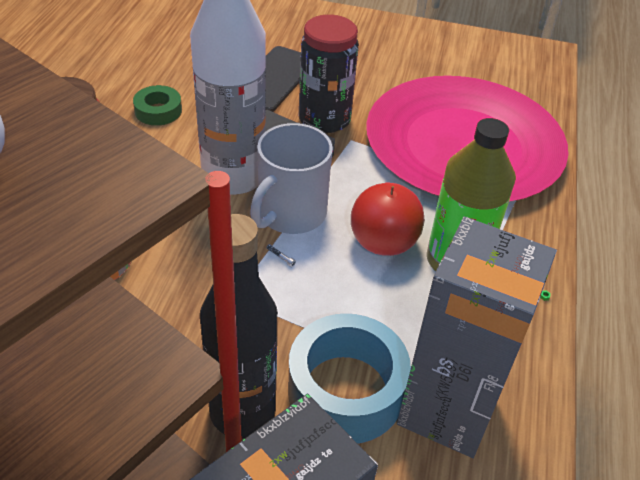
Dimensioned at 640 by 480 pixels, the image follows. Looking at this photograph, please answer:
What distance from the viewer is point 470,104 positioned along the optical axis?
3.299 feet

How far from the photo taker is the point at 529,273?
0.533m

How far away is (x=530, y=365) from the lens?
72.8 centimetres

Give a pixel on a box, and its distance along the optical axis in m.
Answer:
[472,333], 0.548 m

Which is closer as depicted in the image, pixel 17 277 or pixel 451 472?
pixel 17 277

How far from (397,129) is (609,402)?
93.4 cm

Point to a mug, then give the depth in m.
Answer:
(292, 189), 0.784 m

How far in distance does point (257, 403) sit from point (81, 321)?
177 millimetres

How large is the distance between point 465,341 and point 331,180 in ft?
1.248

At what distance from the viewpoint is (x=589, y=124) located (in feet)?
7.359

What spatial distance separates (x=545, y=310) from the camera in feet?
2.549

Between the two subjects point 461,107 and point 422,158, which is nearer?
point 422,158

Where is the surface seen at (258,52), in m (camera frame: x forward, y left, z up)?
(0.755, 0.062, 0.188)

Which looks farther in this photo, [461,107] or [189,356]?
[461,107]

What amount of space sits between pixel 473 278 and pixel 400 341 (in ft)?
0.554

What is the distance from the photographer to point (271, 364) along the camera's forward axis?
0.603 meters

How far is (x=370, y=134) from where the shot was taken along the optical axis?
931 millimetres

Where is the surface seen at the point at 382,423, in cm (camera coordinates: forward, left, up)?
(65.0, -5.4, -15.8)

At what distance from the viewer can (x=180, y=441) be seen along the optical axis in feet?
2.092
